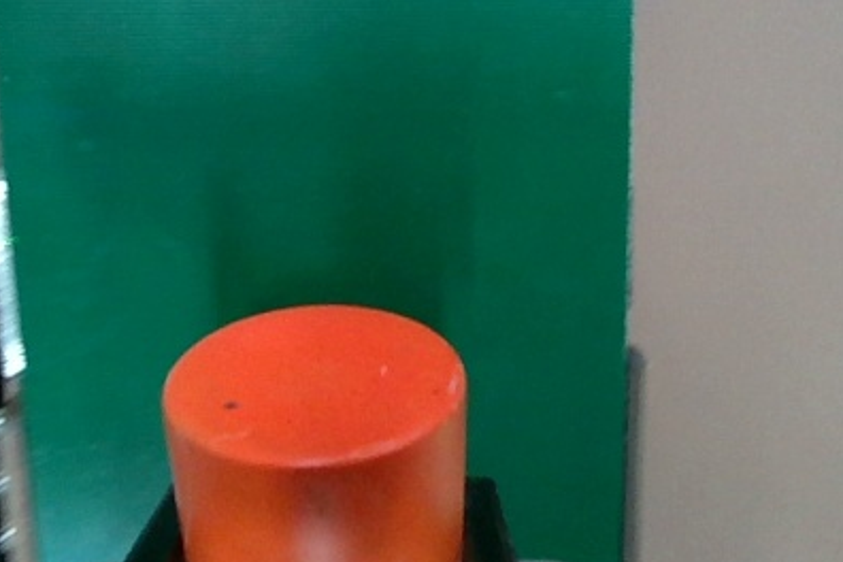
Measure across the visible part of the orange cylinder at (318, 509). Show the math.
Actual size ≈ 4.3 cm
Edge pixels: (179, 509), (463, 509)
Size in pixels = 463 − 179 = 284 px
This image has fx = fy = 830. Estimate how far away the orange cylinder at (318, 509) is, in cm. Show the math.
Depth = focal length × actual size ÷ size in pixels = 830 × 4.3 ÷ 284 = 12.6 cm
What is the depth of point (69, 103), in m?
0.182
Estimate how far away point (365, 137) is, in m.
0.195
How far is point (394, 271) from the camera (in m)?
0.201
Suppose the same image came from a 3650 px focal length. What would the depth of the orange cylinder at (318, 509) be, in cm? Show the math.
Depth = focal length × actual size ÷ size in pixels = 3650 × 4.3 ÷ 284 = 55.3 cm
